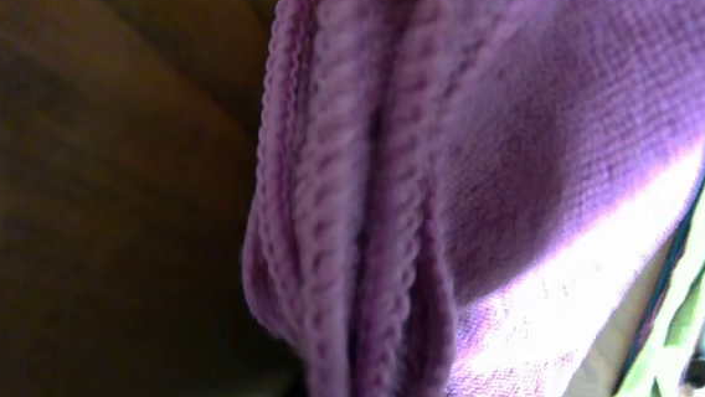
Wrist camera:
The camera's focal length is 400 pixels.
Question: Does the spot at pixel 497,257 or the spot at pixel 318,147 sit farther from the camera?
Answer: spot at pixel 497,257

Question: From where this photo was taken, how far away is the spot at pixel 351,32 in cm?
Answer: 6.2

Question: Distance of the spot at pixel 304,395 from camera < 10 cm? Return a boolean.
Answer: True

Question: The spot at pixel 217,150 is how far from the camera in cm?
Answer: 6.7

